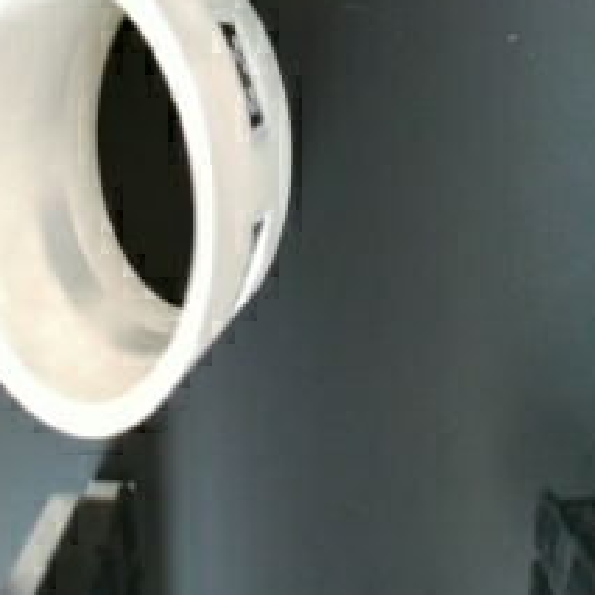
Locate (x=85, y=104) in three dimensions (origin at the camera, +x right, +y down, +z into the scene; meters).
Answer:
(-0.082, -0.042, 0.173)

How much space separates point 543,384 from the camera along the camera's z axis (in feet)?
0.68

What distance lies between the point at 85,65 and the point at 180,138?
0.04m

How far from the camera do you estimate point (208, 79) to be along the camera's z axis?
0.10m

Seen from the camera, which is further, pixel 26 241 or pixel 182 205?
pixel 182 205

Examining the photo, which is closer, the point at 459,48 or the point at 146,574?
the point at 459,48

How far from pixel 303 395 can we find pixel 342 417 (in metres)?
0.02

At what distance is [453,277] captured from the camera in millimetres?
201

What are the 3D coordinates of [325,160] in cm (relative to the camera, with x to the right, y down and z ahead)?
(1.2, -3.4, 19.5)

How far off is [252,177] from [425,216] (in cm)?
9.6

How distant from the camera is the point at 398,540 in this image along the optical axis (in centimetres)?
21.9

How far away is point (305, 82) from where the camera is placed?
19.1 centimetres

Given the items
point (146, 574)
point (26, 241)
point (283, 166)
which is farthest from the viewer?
point (146, 574)

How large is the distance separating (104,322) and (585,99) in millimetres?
200

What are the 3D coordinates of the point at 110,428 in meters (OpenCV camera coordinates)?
(-0.042, 0.017, 0.102)

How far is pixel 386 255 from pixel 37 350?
5.49 inches

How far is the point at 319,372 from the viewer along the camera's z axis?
0.684 feet

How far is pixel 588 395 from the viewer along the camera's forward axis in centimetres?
20.7

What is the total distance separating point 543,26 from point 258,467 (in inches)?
6.65

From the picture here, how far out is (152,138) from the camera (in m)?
0.20

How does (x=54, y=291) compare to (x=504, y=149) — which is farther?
(x=504, y=149)

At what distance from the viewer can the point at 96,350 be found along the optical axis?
129 millimetres

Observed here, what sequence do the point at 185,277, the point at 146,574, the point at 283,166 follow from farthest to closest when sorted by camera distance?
the point at 146,574 > the point at 185,277 > the point at 283,166
